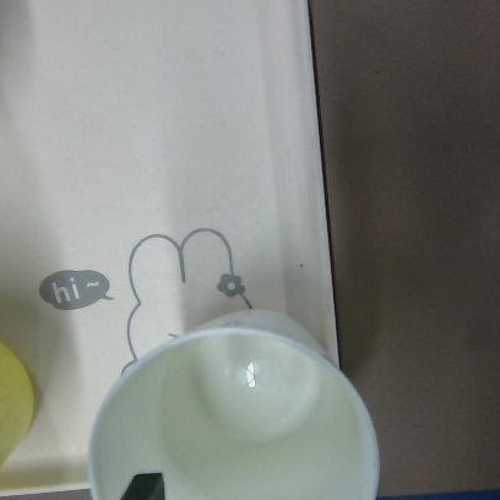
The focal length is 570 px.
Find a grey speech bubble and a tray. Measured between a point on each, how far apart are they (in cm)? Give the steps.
Grey speech bubble: at (74, 289), depth ~ 22.9 cm
Tray: at (212, 131), depth ~ 22.0 cm
Difference across the image ~ 8.4 cm
Depth difference = 22.9 - 22.0 = 0.9 cm
Straight-line distance = sqrt(difference across the image**2 + depth difference**2) = sqrt(8.4**2 + 0.9**2) = 8.4 cm
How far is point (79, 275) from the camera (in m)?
0.228
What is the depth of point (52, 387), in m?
0.234
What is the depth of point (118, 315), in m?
0.230
